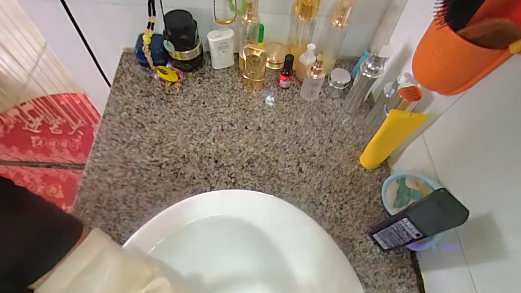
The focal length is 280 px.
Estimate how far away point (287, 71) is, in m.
0.624
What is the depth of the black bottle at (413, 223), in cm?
42.6
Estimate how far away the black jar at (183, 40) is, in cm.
63.1
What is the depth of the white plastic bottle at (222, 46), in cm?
65.3
